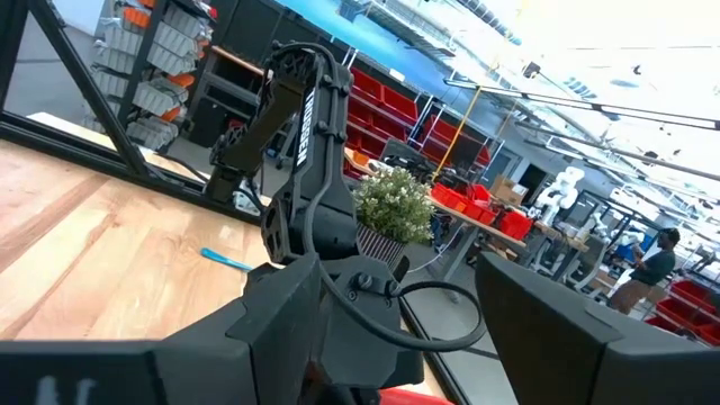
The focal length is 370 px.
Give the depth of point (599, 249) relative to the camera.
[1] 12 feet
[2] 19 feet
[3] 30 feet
1
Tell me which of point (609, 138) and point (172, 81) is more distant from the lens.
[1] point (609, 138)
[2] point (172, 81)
1
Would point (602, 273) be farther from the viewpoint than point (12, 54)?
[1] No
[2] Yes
2
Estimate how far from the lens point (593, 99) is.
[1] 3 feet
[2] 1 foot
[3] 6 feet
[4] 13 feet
4
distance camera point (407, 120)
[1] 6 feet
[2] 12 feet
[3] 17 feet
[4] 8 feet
2
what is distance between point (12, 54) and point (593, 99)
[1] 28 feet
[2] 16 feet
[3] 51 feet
2
